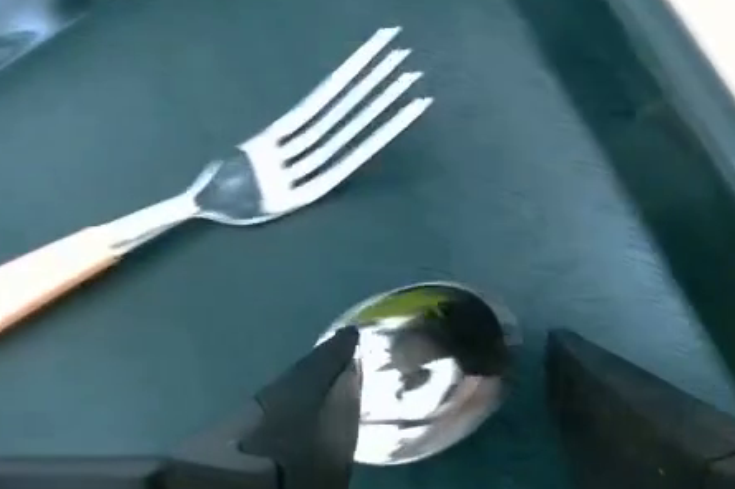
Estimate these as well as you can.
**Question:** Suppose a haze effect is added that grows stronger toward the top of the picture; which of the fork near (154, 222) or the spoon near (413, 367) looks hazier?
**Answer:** The fork.

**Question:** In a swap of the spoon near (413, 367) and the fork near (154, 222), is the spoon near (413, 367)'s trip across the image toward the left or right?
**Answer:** Left.

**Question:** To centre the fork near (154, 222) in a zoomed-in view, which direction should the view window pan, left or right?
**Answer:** Left.

